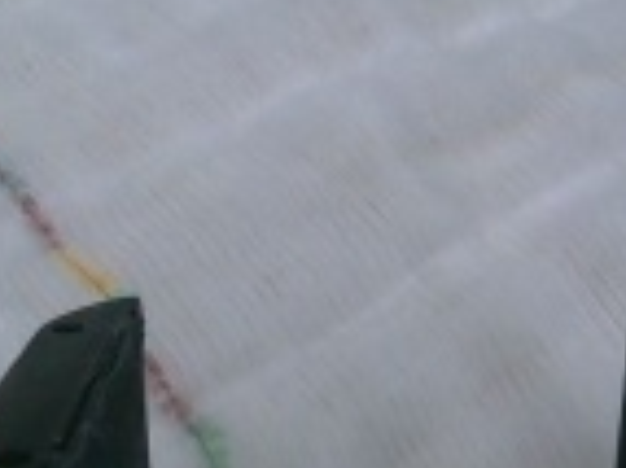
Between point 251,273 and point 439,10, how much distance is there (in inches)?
3.19

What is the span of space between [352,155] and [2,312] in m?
0.072

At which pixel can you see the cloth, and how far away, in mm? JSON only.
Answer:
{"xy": [431, 59], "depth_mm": 205}

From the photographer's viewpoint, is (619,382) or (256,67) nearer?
(619,382)

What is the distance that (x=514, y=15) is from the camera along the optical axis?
8.47 inches

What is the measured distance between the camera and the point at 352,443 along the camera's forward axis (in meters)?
0.153

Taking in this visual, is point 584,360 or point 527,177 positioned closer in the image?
point 584,360

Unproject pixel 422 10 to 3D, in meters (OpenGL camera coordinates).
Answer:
(0.024, 0.049, -0.213)

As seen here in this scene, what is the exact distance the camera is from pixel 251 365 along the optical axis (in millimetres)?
159

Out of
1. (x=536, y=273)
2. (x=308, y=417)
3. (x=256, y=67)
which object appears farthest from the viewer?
(x=256, y=67)

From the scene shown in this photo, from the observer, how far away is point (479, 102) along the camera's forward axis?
0.199 meters

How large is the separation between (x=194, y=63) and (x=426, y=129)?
49 mm

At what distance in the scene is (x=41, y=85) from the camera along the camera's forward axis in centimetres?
19.1

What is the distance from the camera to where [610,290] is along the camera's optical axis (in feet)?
0.574

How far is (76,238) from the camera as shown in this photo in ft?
0.560

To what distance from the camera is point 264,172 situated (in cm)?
18.3

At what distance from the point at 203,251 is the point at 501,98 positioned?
0.237 ft

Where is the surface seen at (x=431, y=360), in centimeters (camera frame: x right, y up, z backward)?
(2.0, -2.2, -16.3)
